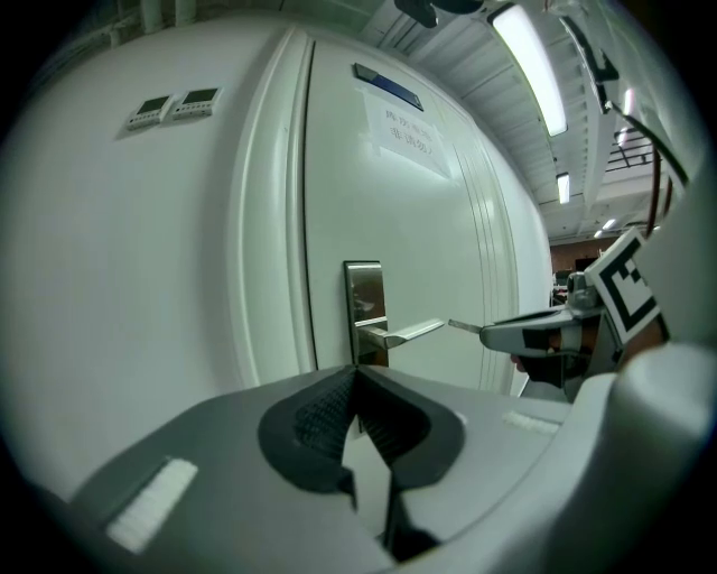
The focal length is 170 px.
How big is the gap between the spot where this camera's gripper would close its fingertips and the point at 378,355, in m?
0.18

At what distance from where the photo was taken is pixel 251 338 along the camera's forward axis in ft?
0.61

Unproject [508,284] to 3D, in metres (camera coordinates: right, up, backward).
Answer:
(0.681, 0.014, -0.608)

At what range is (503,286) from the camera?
58.2cm

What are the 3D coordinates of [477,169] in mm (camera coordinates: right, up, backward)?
(530, 513, -554)

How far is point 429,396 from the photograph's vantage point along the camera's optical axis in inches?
2.60

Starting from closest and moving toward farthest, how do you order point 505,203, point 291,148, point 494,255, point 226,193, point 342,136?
point 226,193 → point 291,148 → point 342,136 → point 494,255 → point 505,203

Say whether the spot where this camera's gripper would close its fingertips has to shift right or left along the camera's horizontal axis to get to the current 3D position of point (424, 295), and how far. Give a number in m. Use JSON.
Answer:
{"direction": "right", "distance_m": 0.136}

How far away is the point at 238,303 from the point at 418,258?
327 millimetres

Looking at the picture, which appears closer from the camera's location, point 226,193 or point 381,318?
point 226,193

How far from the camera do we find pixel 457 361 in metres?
0.41

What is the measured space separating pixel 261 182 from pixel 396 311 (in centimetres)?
30.4

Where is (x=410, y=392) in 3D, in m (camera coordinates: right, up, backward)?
(0.026, -0.050, -0.071)

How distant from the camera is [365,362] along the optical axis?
26.6cm

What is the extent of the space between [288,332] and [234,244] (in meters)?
0.13

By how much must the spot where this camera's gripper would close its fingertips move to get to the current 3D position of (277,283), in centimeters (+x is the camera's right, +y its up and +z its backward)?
(-11.3, 5.9, -10.4)

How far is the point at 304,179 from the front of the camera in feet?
0.78

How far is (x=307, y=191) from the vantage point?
0.24 m

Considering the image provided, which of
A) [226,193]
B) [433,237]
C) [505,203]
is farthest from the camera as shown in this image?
[505,203]

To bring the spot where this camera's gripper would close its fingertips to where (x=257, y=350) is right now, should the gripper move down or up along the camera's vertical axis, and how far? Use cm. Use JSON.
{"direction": "down", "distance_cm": 2.7}

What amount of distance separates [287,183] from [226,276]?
16.3 cm

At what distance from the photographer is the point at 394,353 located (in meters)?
0.30

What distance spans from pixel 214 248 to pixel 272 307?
0.370 feet

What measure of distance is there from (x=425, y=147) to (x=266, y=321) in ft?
1.89

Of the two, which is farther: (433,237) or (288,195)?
(433,237)

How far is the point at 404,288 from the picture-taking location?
0.32 m

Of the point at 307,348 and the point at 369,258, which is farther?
the point at 369,258
